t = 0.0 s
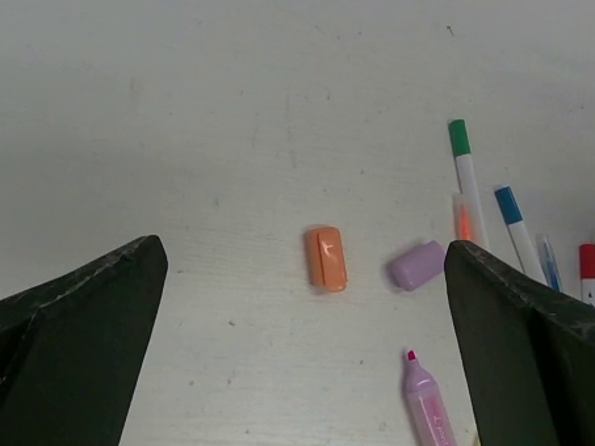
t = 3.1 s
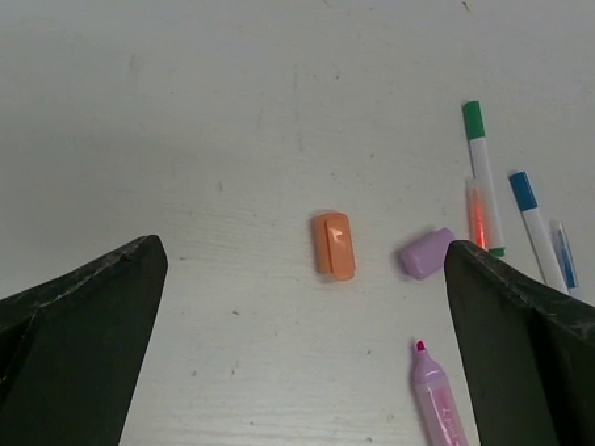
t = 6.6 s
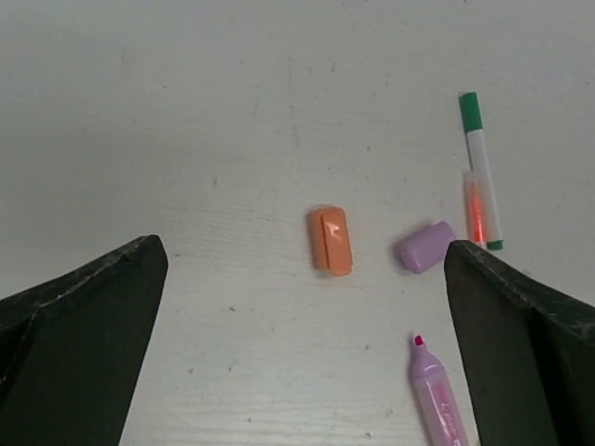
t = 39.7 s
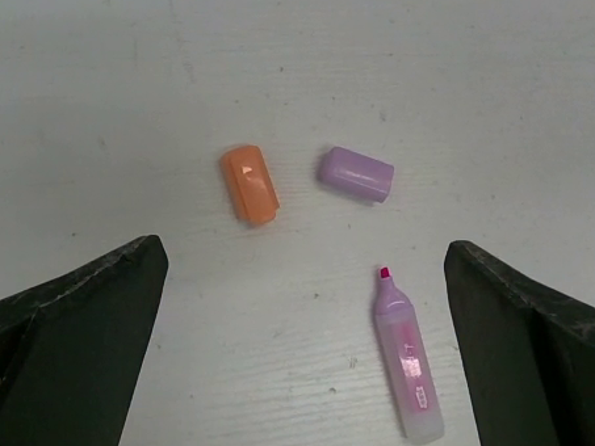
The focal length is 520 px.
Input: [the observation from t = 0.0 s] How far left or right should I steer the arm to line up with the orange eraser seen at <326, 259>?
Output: Just about 0.3 inches to the right.
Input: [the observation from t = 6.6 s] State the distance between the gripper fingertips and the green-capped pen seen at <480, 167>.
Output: 11.0 inches away.
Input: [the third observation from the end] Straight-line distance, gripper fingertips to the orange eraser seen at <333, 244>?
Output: Close to 7.5 inches.
